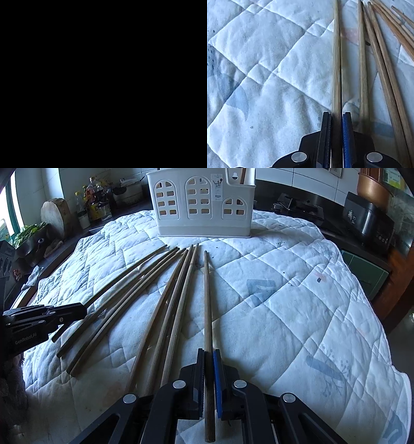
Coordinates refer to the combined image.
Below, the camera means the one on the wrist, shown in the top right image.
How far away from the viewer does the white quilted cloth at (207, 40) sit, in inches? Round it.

7 in.

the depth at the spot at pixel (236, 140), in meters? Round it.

0.12 m.

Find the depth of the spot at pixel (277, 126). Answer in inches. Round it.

5 in.

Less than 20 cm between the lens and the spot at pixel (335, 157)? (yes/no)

Yes.

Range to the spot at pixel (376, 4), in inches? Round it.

9 in.

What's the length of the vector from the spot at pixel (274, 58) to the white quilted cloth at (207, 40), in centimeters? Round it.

8 cm.

